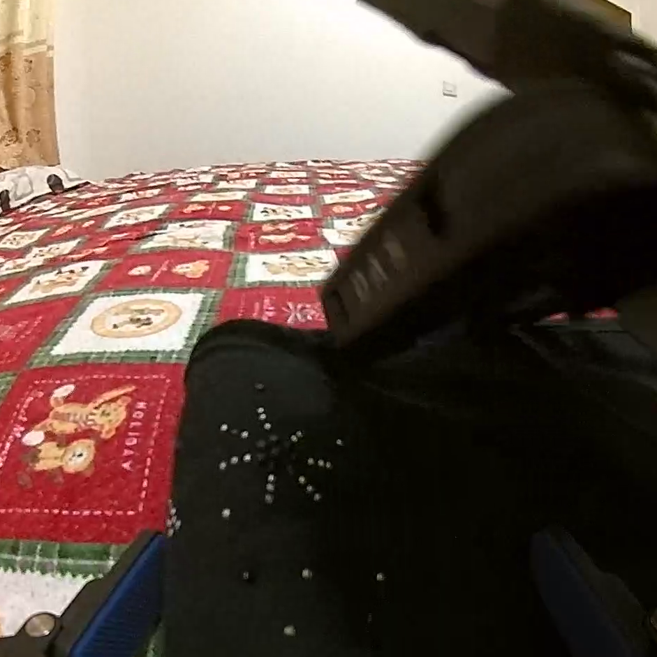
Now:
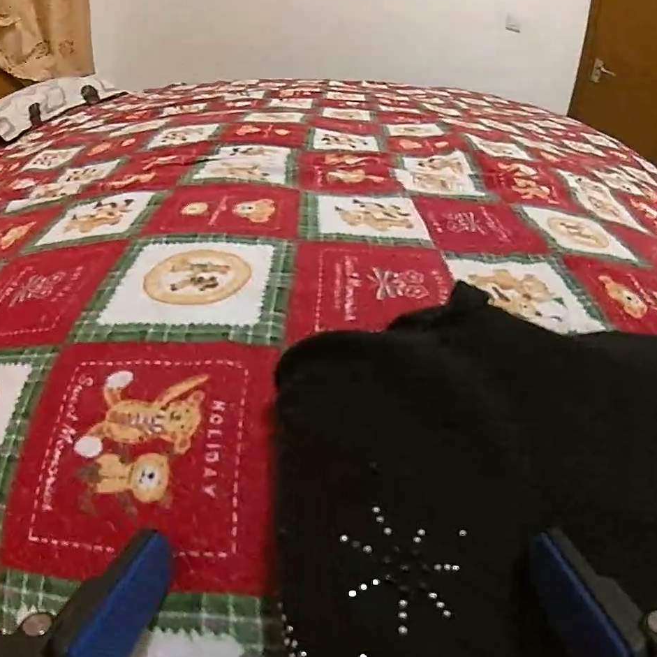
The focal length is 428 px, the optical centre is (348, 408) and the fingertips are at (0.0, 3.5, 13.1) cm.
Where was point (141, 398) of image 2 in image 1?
[79, 401]
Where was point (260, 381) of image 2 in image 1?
[177, 386]
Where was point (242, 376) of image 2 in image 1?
[163, 384]
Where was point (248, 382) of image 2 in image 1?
[167, 388]
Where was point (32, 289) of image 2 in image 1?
out of view
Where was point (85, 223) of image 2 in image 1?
[47, 286]
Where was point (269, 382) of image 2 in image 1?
[185, 387]
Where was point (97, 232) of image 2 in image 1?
[56, 291]
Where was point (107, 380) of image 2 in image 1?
[53, 392]
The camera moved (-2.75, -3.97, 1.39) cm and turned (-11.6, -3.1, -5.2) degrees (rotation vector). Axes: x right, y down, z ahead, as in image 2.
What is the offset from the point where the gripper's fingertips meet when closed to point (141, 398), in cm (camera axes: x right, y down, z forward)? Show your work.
Match in image 1: (79, 401)
Lens distortion: large, but it mostly cancels out here
Without the rotation = (79, 401) rotated by (11.6, 3.1, 5.2) degrees = (109, 291)
Disparity in y = 291 - 398 = -107 px
Pixels from centre = 291 - 408 = -117 px
Depth = (focal length × move down - pixels from centre × move ahead) / disparity = (428 × (-3.97) - (-117) × 1.39) / (-107) = (-1699.16 - (-162.63)) / (-107) = -1536.53 / (-107) = 14.4 cm
Right of the camera ≈ -7.6 cm
Down from the camera ≈ -0.4 cm
Offset = (right, down, depth) - fingertips = (-7.6, -0.4, 14.4) - (0.0, 3.5, 13.1) = (-7.6, -3.9, 1.3) cm
Between the fingers? no
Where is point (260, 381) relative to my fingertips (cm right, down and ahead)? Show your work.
Match in image 1: (177, 386)
Lens distortion: small
Without the rotation = (177, 386) rotated by (11.6, 3.1, 5.2) degrees = (205, 284)
Disparity in y = 284 - 381 = -97 px
Pixels from centre = 284 - 408 = -124 px
Depth = (focal length × move down - pixels from centre × move ahead) / disparity = (428 × (-3.97) - (-124) × 1.39) / (-97) = (-1699.16 - (-172.36)) / (-97) = -1526.8 / (-97) = 15.7 cm
Right of the camera = (x - centre x) × depth / focal length = (260 - 348) × 15.7 / 428 = -3.2 cm
Down from the camera = (y - centre y) × depth / focal length = (381 - 408) × 15.7 / 428 = -1.0 cm
Offset = (right, down, depth) - fingertips = (-3.2, -1.0, 15.7) - (0.0, 3.5, 13.1) = (-3.2, -4.5, 2.6) cm
Between the fingers? no
